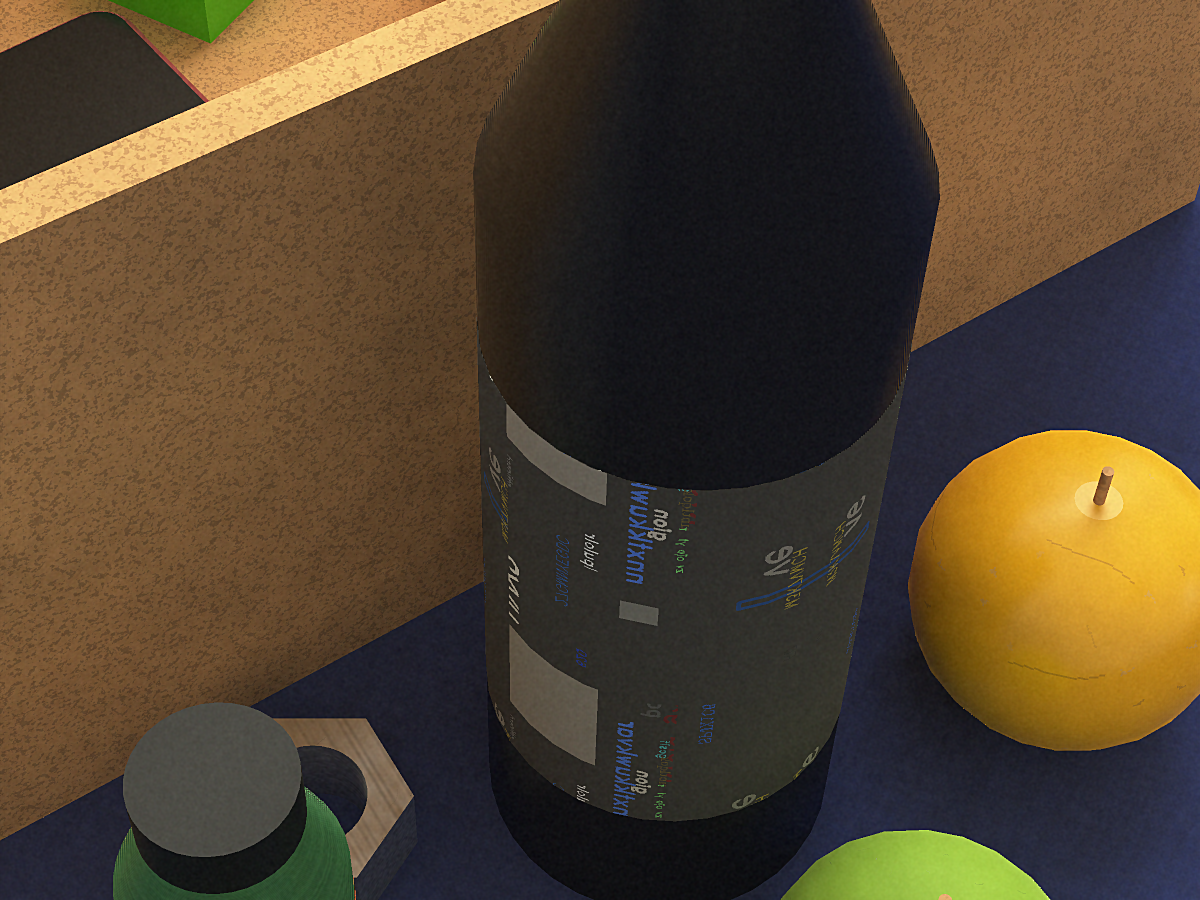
### Tell me how far into the scene pixel (1021, 488) sits, measured from the camera. Round it.
0.50 m

### Guess how far pixel (542, 91) is from the lens. Round it.
0.36 m

### I want to know how far pixel (115, 742) is from the camera. Round it.
0.51 m

### Measure how far pixel (1021, 488) and pixel (542, 91) are from each other. Round it.
0.18 m

### So how far away from us is pixel (841, 778) in this picture? Round it.
0.52 m

### Which object lies further away from the lens, pixel (156, 369) or pixel (86, 30)?
pixel (86, 30)

### camera to pixel (1159, 541) distance pls
Round it.
0.49 m

